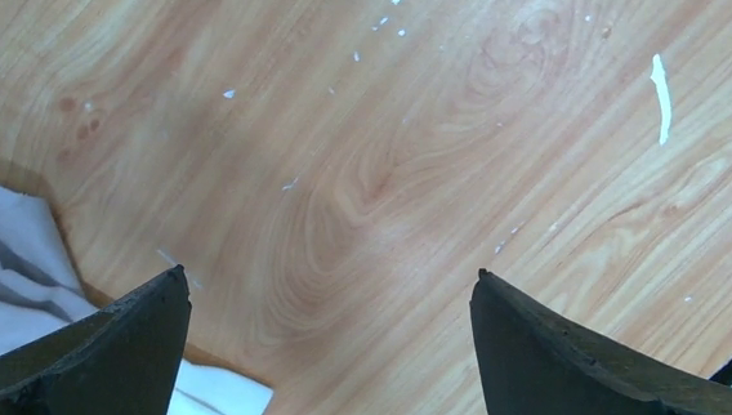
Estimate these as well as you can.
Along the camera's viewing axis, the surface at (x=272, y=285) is 22.2 centimetres out.
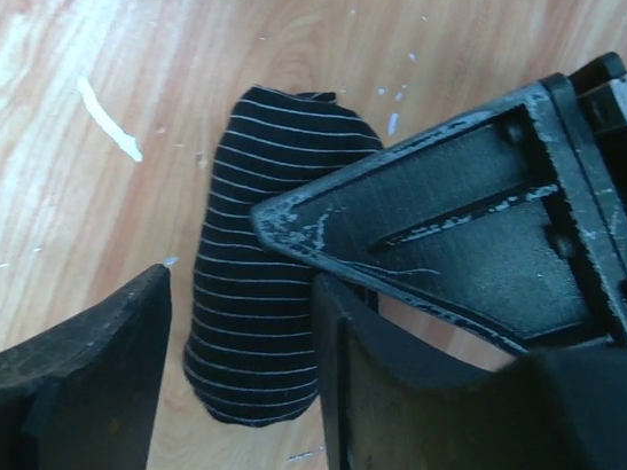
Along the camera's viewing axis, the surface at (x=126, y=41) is 16.1 centimetres out.
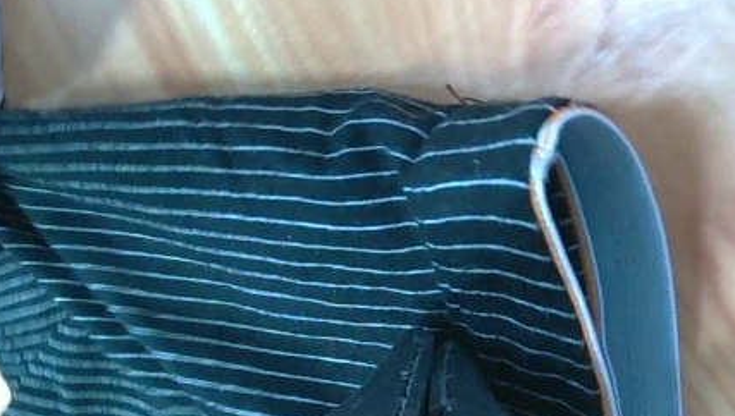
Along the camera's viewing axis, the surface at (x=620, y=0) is 11.6 centimetres out.
